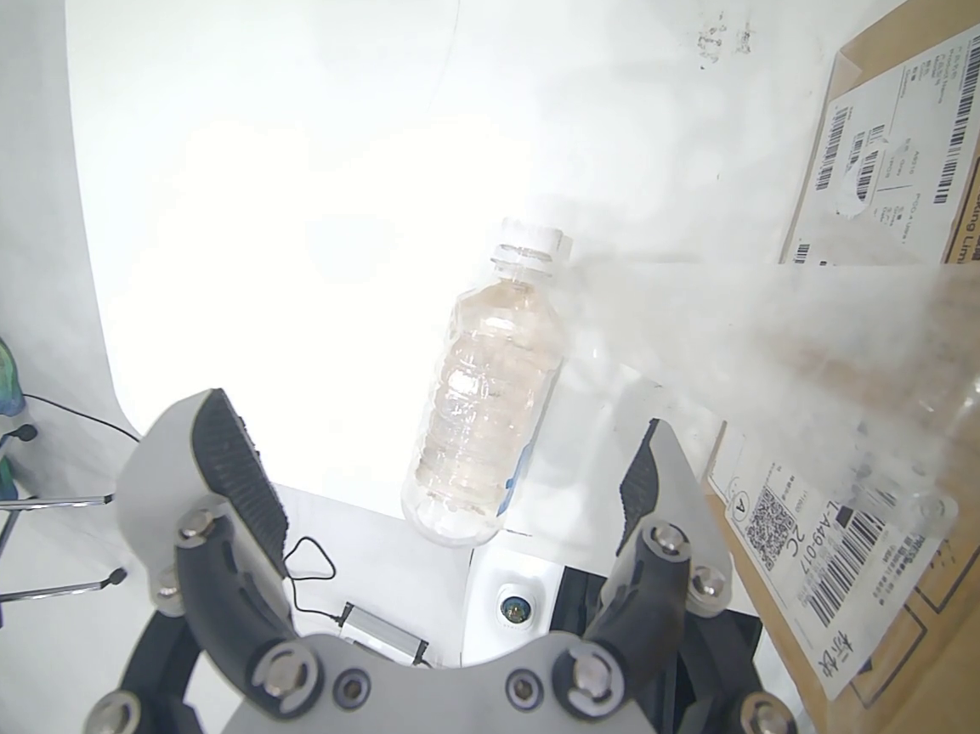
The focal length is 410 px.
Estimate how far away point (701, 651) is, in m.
0.076
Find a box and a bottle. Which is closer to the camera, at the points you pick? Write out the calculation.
Box: at (868, 678), depth ≈ 10.4 cm
Bottle: at (505, 341), depth ≈ 19.5 cm
Depths: 10.4 < 19.5
Closer to the camera: box
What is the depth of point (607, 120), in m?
0.194
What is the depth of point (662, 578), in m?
0.076
